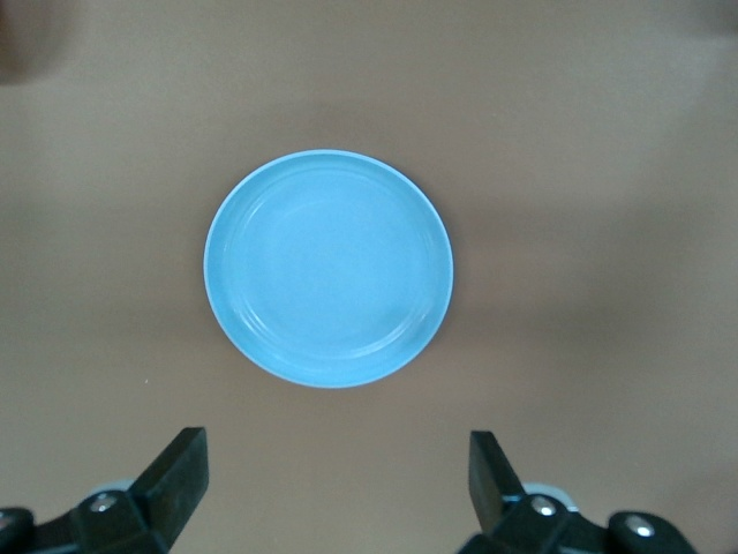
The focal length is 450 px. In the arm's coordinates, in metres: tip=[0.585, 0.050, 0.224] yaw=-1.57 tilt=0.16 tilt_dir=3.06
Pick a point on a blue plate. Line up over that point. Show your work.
Blue plate: pixel (330, 267)
Going straight down, the gripper lands at: (360, 276)
Offset right in the image: about -0.025 m
Offset up in the image: about 0.008 m
Image right, in the arm's axes = (cos(yaw), sin(yaw)) = (cos(-1.57), sin(-1.57)) = (0.001, -1.000)
Image up, in the arm's axes = (-sin(yaw), cos(yaw)) = (1.000, 0.001)
Move = offset right * image right + offset up * image up = -0.025 * (0.001, -1.000) + 0.008 * (1.000, 0.001) = (0.008, 0.025) m
Goal = tip + move = (0.585, 0.050) + (0.008, 0.025) = (0.593, 0.075) m
Distance to move = sqrt(0.008^2 + 0.025^2) = 0.026 m
Lined up before the move (within 0.02 m)? 0.026 >= 0.02, so no
